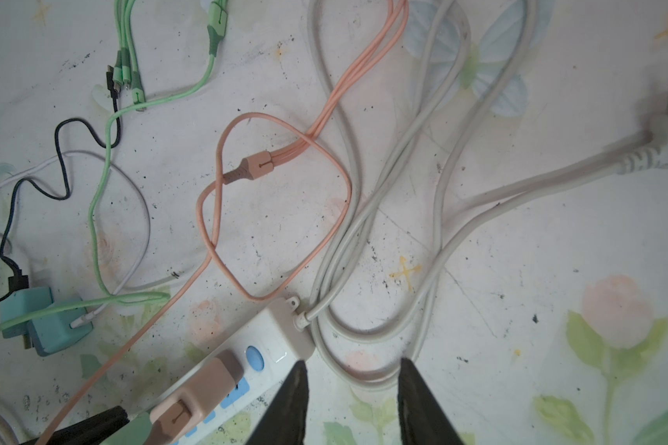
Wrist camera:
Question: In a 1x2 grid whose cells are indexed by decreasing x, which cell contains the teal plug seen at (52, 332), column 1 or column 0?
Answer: Column 1.

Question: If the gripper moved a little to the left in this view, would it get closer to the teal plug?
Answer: Yes.

